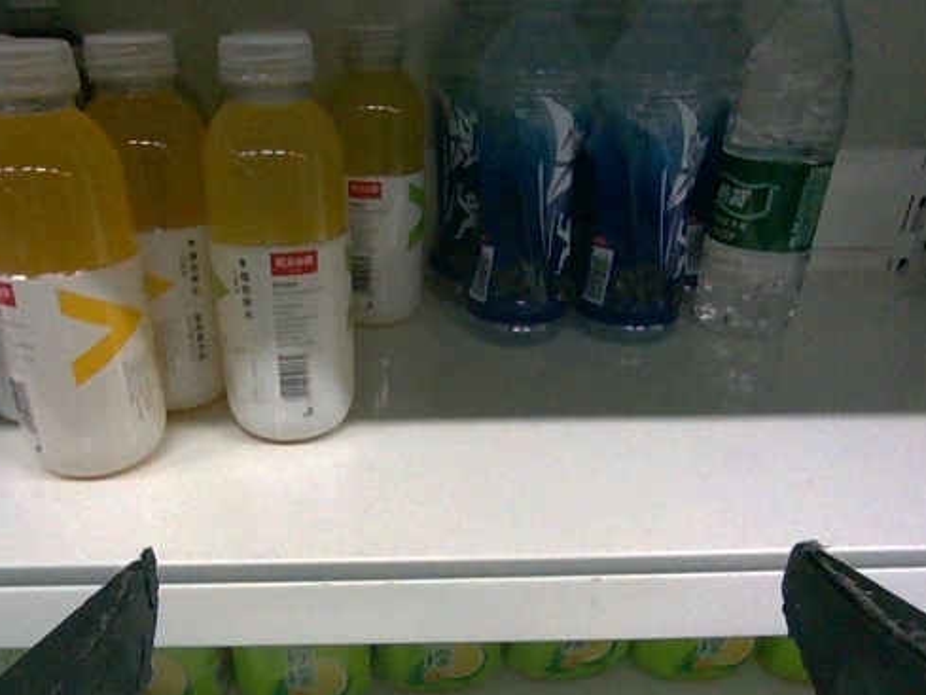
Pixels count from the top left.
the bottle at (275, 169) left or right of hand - Left
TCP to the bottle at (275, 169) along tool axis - 26 centimetres
